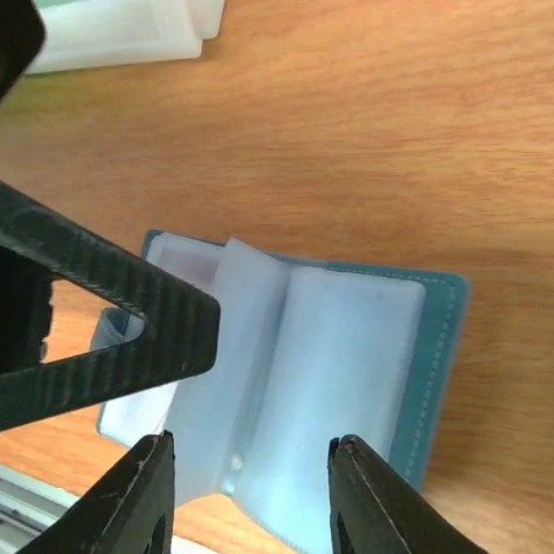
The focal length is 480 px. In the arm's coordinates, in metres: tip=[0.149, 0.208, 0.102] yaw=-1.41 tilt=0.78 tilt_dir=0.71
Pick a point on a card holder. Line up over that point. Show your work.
Card holder: at (333, 349)
Going straight down, the gripper lands at: (347, 432)
Gap right in the picture ≈ -0.005 m
Gap up in the picture ≈ 0.027 m
Picture right, in the arm's axes = (cos(yaw), sin(yaw)) = (cos(-1.41), sin(-1.41)) = (0.160, -0.987)
Picture up, in the arm's axes = (-sin(yaw), cos(yaw)) = (0.987, 0.160)
Move = gap right × picture right + gap up × picture up = -0.005 × (0.160, -0.987) + 0.027 × (0.987, 0.160) = (0.026, 0.009) m
Goal = tip + move = (0.149, 0.208) + (0.026, 0.009) = (0.175, 0.217) m
Length of the move = √(0.026² + 0.009²) = 0.028 m
Lined up before moving (within 0.02 m)? 0.028 ≥ 0.02, so no
